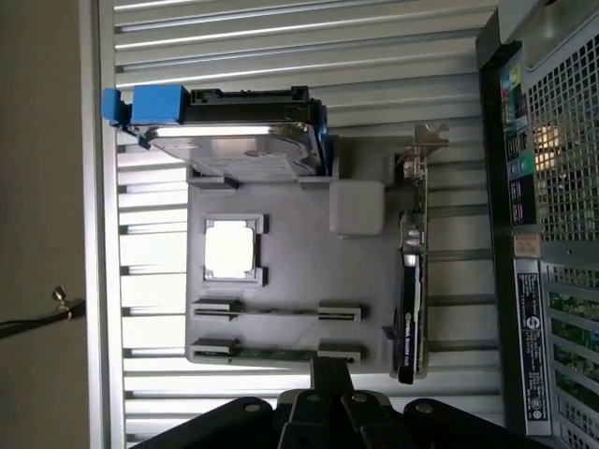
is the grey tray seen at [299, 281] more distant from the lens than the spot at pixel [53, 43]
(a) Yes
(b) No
(b) No
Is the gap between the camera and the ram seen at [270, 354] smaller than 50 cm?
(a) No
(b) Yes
(b) Yes
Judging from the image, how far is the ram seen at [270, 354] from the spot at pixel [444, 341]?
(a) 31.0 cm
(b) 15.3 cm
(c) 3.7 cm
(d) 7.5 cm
(b) 15.3 cm
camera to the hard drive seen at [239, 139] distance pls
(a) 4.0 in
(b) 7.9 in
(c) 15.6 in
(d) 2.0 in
(b) 7.9 in
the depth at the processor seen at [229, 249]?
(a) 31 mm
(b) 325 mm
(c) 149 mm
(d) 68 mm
(b) 325 mm
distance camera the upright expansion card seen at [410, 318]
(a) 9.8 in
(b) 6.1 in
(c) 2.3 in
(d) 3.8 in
(a) 9.8 in
